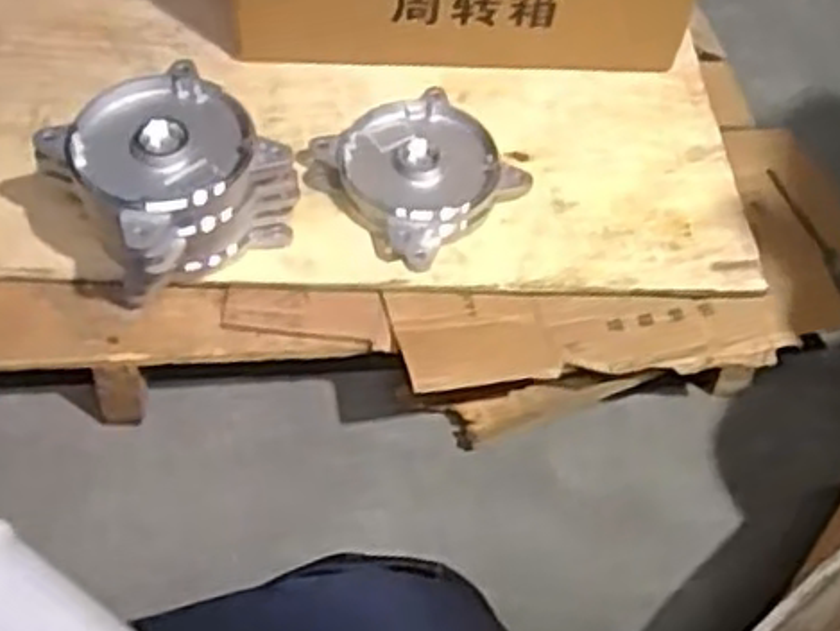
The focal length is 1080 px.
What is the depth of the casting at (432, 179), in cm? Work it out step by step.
Edges: (373, 108), (470, 232)
True size ≈ 13.3 cm
Apparent size = √((470 - 373)² + (232 - 108)²) = 157 px
Depth = focal length × true size / apparent size = 1080 × 13.3 / 157 = 91.5 cm
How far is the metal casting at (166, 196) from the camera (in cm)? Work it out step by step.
Edges: (114, 84), (225, 265)
True size ≈ 16.7 cm
Apparent size = √((225 - 114)² + (265 - 84)²) = 212 px
Depth = focal length × true size / apparent size = 1080 × 16.7 / 212 = 85.1 cm
